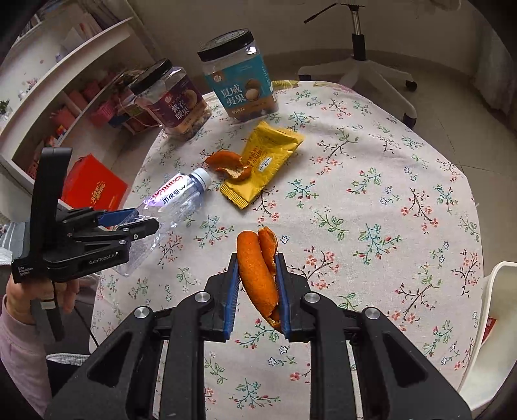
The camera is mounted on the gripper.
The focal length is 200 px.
**Question:** Width of the orange peel at [223, 161] please.
A. 1.3 inches B. 5.1 inches C. 2.6 inches
**Answer:** A.

**Question:** Now find how far the yellow wrapper at [270, 146] is from the orange peel at [223, 161].
A. 2.8 inches B. 1.6 inches
**Answer:** A.

